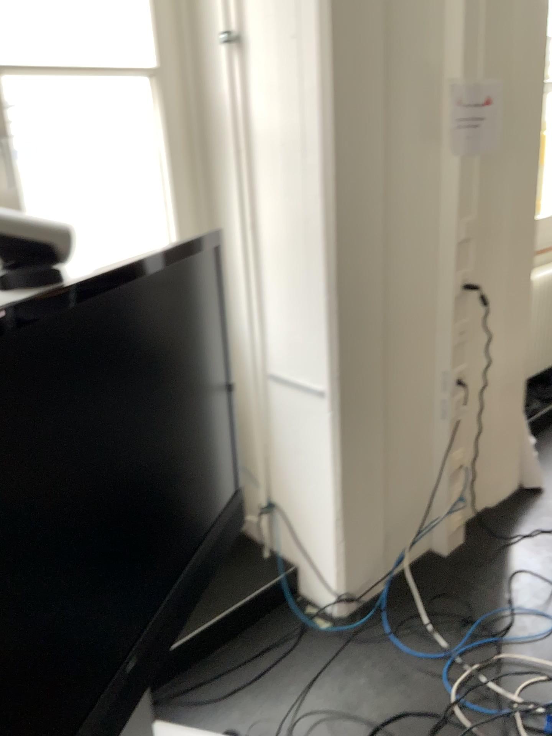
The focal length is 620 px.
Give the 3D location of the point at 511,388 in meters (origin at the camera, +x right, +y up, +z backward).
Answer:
(1.01, -0.12, -2.65)

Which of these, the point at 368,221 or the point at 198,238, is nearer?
the point at 198,238

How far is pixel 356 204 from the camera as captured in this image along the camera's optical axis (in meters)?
1.78

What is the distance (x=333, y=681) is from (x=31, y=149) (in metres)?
1.80

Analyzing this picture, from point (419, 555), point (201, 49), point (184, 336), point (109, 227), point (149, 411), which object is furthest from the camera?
point (419, 555)

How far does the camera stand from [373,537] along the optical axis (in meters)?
2.23

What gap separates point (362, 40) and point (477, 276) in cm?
103

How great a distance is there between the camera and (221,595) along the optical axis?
2102 mm

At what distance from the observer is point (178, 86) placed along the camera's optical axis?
198 cm

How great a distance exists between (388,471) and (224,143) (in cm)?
126

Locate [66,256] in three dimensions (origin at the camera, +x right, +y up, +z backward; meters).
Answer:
(-0.32, 0.16, -0.96)

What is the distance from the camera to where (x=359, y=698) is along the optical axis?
1859 mm

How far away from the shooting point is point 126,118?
2.11m

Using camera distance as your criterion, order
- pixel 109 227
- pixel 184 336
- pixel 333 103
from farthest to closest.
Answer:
pixel 109 227 → pixel 333 103 → pixel 184 336

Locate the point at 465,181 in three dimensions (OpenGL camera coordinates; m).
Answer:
(0.64, 0.60, -2.07)

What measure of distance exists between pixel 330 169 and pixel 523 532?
175cm

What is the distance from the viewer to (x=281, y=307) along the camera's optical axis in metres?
1.97

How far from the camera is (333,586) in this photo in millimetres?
2166

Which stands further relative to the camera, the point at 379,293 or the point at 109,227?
the point at 109,227

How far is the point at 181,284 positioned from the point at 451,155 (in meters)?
1.11

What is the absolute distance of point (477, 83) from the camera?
6.59 ft

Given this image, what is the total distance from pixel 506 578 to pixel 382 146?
63.9 inches

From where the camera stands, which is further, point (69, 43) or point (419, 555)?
point (419, 555)
